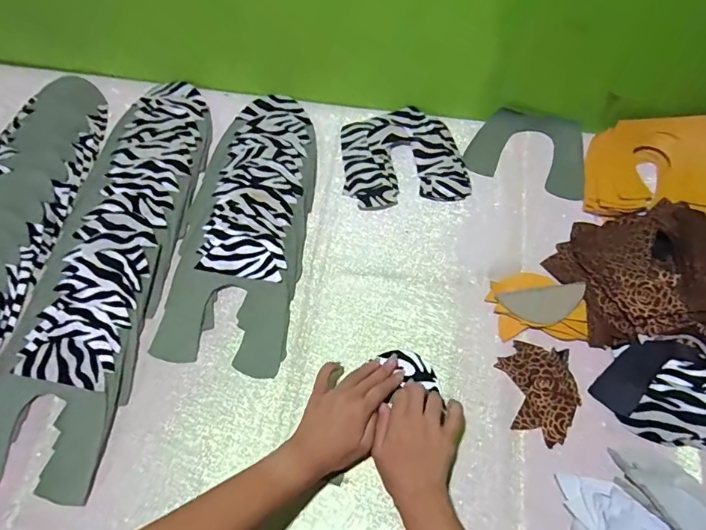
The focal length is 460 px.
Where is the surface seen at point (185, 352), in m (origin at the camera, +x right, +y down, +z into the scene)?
(-0.197, 0.103, 0.546)

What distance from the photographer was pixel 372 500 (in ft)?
1.561

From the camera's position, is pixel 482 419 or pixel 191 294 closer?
pixel 482 419

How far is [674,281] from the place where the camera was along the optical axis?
0.515m

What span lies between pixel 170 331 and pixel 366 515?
30.4cm

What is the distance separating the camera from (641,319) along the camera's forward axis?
500 millimetres

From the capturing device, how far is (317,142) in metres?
0.665

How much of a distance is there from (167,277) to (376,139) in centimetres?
33.6

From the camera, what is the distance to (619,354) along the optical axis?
1.680 feet

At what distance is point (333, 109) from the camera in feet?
2.275

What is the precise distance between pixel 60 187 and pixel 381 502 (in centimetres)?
57.7

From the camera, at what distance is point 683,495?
1.448 ft

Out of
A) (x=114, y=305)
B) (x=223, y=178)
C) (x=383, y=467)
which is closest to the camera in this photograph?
(x=383, y=467)

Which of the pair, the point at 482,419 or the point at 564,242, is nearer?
the point at 482,419

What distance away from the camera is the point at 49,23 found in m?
1.384

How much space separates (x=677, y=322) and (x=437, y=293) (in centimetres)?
26.5

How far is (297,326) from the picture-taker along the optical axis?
0.557m

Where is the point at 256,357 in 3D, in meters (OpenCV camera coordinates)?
(-0.113, 0.108, 0.541)

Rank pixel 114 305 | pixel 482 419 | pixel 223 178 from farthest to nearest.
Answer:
pixel 223 178 > pixel 114 305 > pixel 482 419

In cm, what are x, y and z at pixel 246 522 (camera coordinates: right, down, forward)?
(-8.8, 21.3, 38.3)

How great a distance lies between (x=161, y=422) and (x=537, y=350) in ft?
1.427

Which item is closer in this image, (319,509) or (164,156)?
(319,509)

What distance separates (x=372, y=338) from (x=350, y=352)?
31mm
